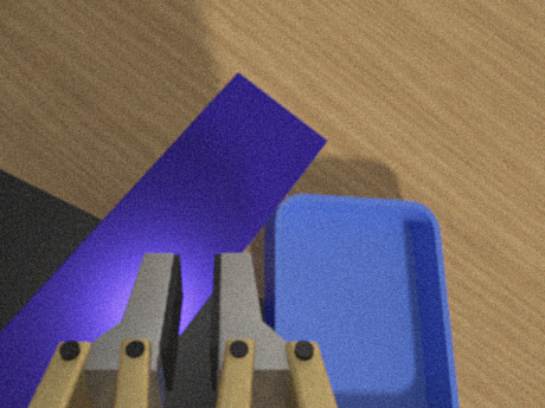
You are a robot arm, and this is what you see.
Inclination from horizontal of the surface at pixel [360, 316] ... 0°
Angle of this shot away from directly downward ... 19°
